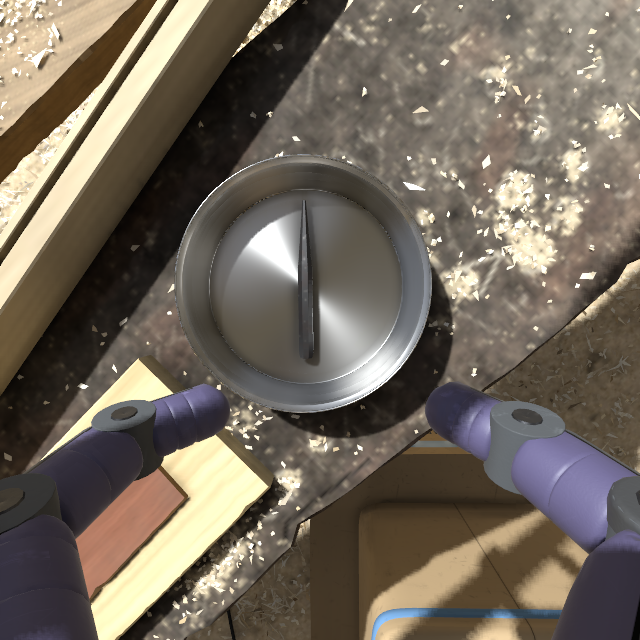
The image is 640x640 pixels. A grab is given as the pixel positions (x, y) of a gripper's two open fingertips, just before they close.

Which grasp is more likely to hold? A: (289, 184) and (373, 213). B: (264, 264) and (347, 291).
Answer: B

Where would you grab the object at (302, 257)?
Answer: [[283, 279], [329, 278]]

